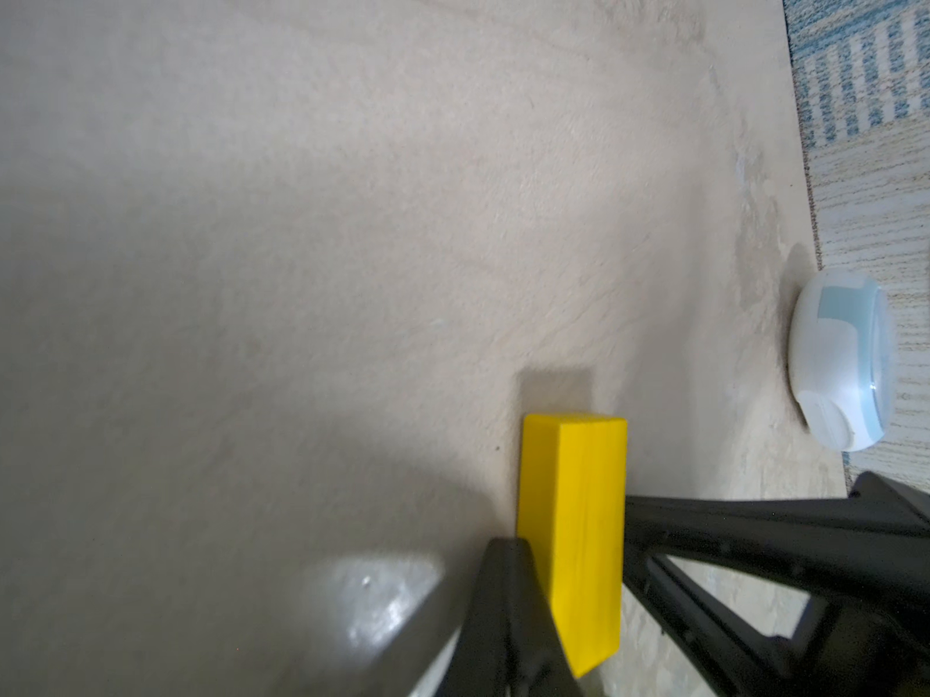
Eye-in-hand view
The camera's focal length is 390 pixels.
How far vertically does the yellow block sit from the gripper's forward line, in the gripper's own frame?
Offset is 2.5 centimetres up.
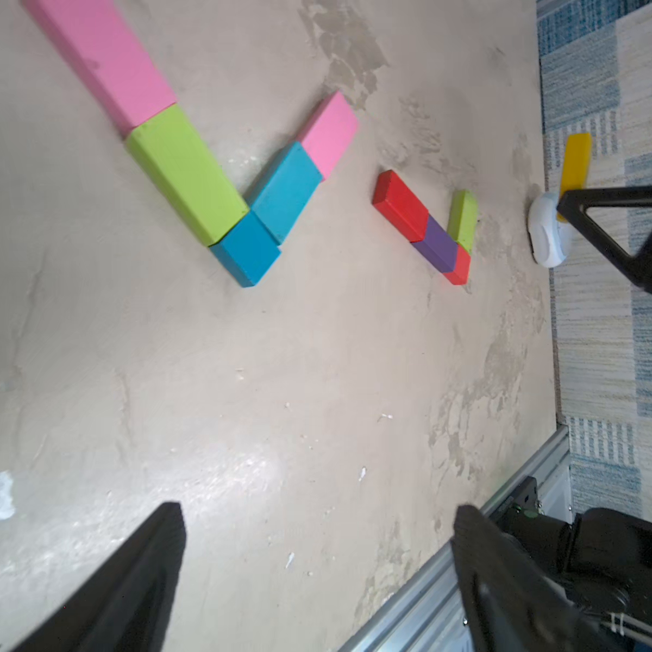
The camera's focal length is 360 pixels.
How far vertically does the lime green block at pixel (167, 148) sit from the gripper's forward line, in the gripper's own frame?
Offset is 7.7 centimetres up.
